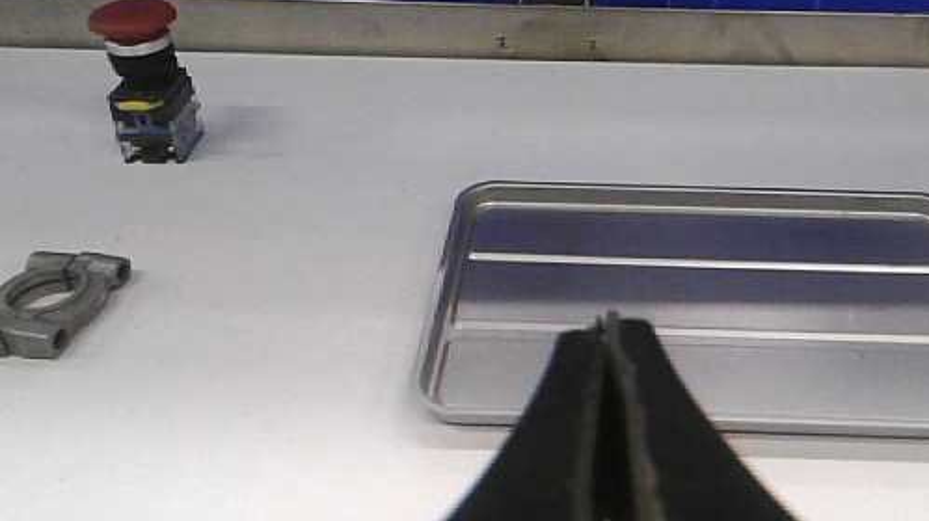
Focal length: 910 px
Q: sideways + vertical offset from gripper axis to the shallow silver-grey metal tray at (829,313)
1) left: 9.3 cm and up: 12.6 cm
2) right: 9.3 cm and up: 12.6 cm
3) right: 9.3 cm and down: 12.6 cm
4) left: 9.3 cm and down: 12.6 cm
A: 3
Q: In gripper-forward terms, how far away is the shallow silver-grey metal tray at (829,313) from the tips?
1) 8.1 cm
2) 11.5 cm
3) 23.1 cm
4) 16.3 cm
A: 3
